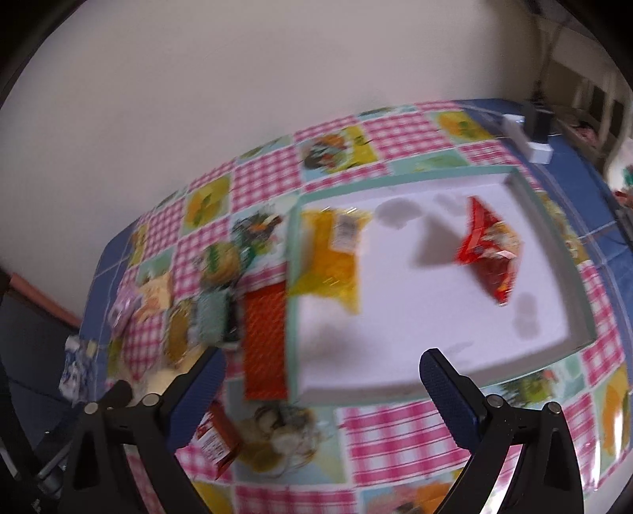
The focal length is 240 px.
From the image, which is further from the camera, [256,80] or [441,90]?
[441,90]

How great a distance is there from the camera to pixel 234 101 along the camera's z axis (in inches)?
13.58

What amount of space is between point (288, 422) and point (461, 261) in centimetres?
21.2

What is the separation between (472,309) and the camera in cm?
19.2

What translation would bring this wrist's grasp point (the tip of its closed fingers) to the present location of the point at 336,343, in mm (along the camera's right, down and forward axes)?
(13, 24, 90)

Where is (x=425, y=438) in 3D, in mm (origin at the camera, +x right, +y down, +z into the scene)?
(87, 133, 157)

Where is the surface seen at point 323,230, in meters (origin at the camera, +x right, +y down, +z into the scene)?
(0.003, -0.044, 0.223)

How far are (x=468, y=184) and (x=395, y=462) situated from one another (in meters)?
0.314

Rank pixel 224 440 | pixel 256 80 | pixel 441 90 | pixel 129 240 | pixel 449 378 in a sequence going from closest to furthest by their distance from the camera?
pixel 449 378, pixel 224 440, pixel 256 80, pixel 441 90, pixel 129 240

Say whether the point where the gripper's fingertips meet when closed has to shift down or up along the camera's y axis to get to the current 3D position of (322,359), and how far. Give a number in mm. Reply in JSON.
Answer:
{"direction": "down", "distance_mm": 38}

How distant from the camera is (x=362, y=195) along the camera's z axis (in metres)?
0.281

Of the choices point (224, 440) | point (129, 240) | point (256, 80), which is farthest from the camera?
point (129, 240)

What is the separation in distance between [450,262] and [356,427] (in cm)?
17.9

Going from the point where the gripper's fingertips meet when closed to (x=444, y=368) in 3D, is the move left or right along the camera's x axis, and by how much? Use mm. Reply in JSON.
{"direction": "right", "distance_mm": 48}

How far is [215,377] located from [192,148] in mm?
502

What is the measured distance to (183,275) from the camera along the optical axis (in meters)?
0.338

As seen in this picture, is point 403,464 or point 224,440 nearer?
point 403,464

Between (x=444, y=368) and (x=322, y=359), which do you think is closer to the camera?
(x=444, y=368)

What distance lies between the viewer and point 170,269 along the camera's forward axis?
35.8cm

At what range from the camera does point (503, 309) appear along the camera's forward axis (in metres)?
0.180

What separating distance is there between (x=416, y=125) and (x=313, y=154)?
191mm

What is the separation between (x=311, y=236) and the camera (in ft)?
0.806

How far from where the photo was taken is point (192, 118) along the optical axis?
0.354m

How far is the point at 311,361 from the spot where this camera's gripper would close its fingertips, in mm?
98

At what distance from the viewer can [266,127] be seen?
40.5cm

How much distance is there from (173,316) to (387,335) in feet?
0.952

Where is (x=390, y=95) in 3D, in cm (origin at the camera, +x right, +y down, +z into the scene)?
(13.7, -36.1, 36.5)
